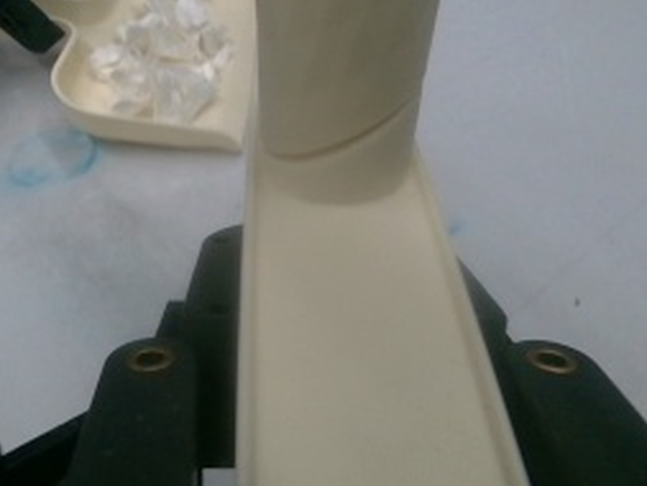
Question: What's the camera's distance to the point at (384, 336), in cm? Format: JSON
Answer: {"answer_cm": 7.8}

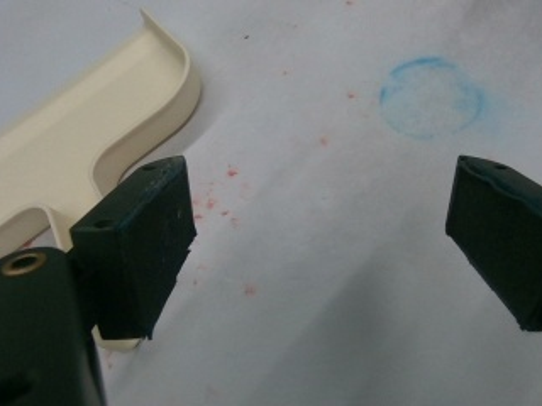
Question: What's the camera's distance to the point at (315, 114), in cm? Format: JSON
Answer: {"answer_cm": 18.0}

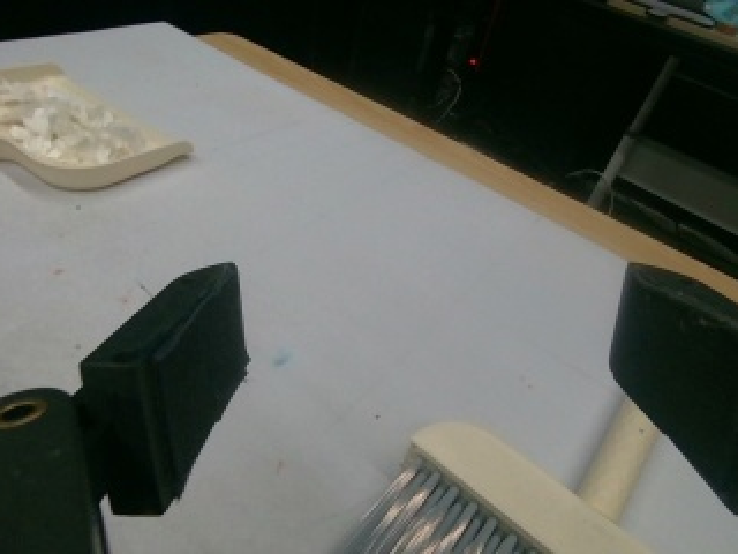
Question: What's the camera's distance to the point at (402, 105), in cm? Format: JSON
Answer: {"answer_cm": 173.2}

